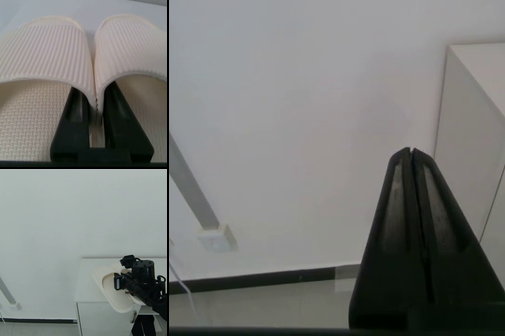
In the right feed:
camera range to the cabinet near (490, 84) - 40 centimeters
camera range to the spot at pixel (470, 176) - 47 centimeters
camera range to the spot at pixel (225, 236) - 88 centimeters
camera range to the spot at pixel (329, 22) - 54 centimeters
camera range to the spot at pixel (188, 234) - 91 centimeters
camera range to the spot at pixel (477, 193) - 44 centimeters
